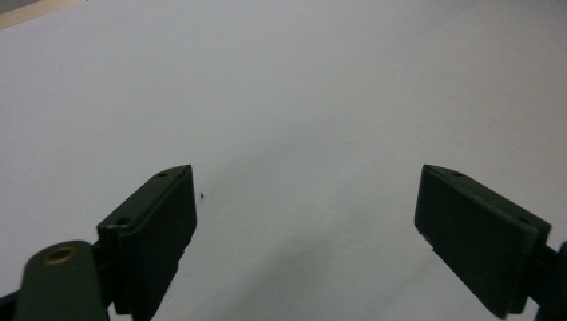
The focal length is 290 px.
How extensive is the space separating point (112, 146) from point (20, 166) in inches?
2.31

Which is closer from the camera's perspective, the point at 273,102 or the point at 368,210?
the point at 368,210

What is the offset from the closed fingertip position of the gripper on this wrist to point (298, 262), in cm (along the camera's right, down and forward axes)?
(-0.2, 4.3, 3.0)

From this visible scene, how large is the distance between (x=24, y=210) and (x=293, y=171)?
0.519 ft

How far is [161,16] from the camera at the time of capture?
0.284m

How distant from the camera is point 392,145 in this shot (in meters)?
0.179

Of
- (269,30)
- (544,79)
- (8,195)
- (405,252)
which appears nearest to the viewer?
(405,252)

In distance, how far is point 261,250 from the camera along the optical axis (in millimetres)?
147

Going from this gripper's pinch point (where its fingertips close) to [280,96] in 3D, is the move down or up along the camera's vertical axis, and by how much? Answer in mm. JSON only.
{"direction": "up", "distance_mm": 53}

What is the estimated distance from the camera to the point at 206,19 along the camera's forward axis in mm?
276

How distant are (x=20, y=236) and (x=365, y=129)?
0.209 metres

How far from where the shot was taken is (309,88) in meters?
0.212

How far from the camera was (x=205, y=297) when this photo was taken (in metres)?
0.136

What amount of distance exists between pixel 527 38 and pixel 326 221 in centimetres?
22.7

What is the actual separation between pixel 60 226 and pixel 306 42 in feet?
0.708

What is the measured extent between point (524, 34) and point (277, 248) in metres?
0.259

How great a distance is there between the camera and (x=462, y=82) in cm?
20.6

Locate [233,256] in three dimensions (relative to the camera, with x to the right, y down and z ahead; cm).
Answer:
(-2.5, 4.8, 14.7)

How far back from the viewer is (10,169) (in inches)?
7.30

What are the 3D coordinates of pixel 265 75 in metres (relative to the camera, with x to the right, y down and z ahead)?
(-0.014, -0.066, 0.223)

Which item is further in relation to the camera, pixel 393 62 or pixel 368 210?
pixel 393 62

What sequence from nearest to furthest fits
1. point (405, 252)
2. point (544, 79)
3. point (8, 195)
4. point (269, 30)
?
point (405, 252) → point (8, 195) → point (544, 79) → point (269, 30)

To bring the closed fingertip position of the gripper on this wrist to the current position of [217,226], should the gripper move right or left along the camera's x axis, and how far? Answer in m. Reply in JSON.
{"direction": "left", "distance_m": 0.045}

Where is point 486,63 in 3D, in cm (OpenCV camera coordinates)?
(15.1, -7.3, 21.5)

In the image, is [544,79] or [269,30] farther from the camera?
[269,30]

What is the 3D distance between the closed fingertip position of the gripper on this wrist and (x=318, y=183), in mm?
55

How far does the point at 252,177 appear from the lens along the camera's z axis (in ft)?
0.564
